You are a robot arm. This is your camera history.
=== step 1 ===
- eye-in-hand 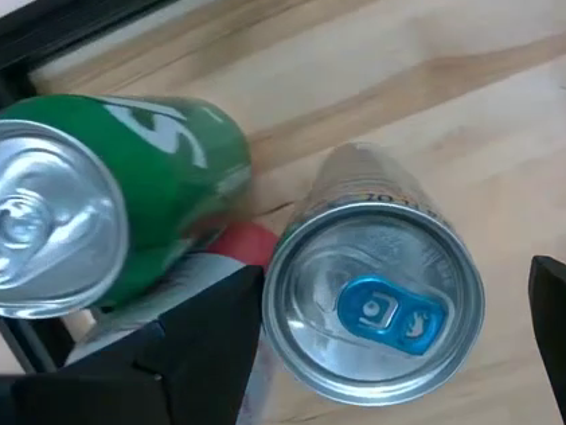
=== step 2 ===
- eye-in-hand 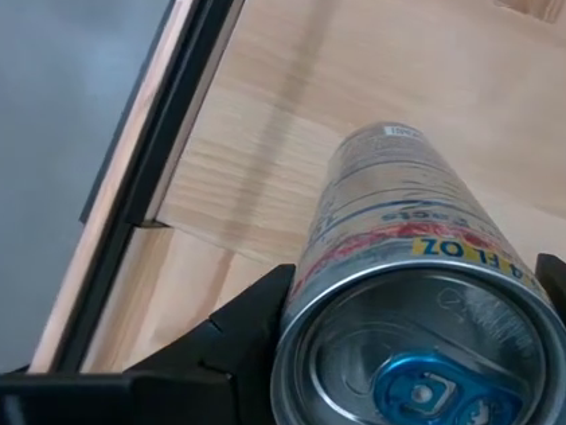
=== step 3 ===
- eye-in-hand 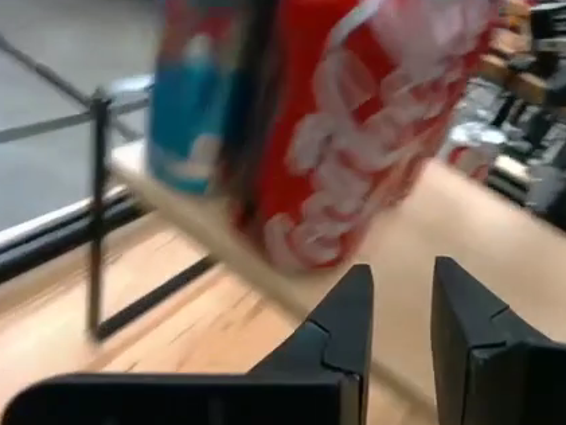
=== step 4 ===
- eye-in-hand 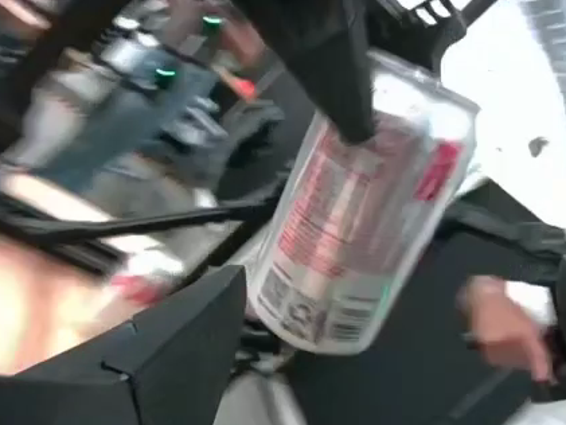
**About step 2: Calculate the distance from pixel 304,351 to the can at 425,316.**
2.1 cm

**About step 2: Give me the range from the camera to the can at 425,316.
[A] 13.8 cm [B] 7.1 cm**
[B]

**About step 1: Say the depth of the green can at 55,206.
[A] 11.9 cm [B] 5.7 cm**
[A]

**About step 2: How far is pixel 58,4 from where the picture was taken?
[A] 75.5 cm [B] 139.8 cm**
[B]

